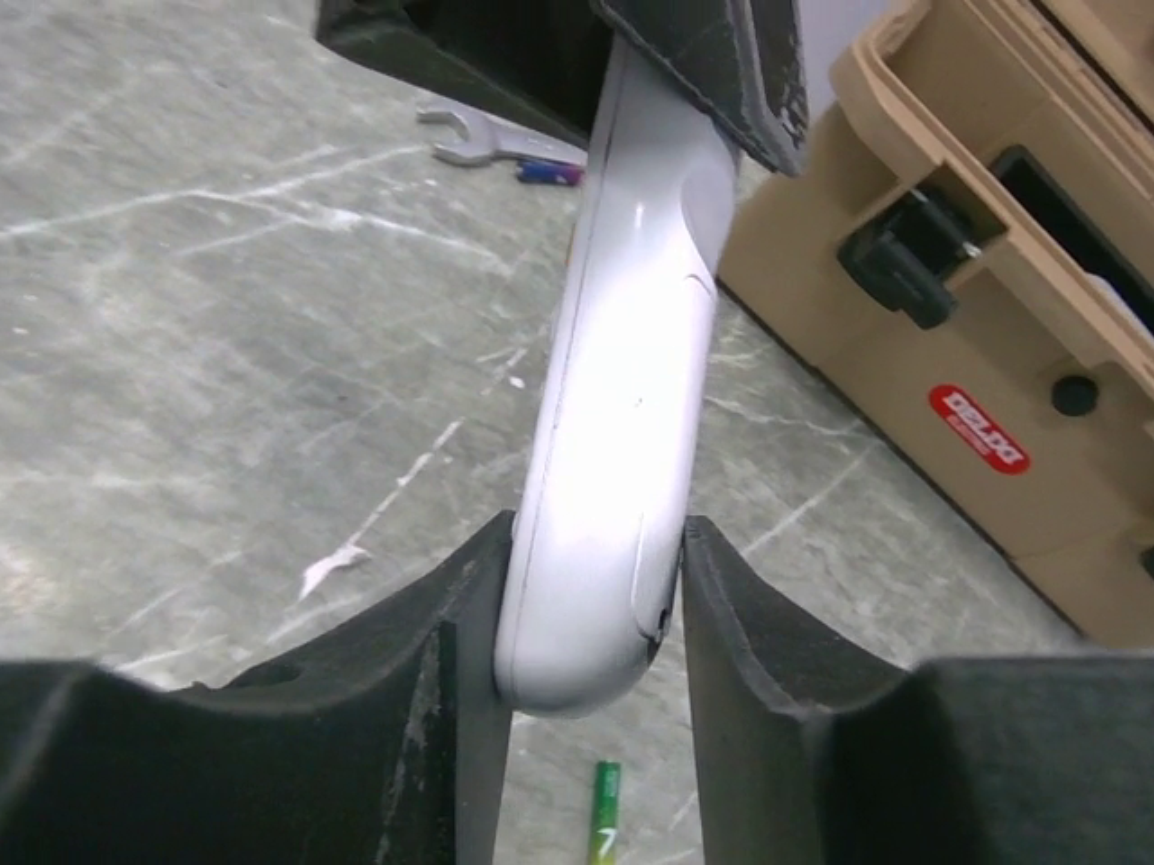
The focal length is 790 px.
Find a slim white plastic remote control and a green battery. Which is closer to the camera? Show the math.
Slim white plastic remote control: at (586, 602), depth ≈ 11.1 cm
Green battery: at (608, 770), depth ≈ 34.1 cm
Comparison: 11.1 < 34.1
Closer: slim white plastic remote control
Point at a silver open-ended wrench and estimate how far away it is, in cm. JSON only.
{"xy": [491, 139], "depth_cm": 46.6}
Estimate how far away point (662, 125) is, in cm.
13.2
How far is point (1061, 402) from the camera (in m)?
0.437
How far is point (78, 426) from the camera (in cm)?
29.9
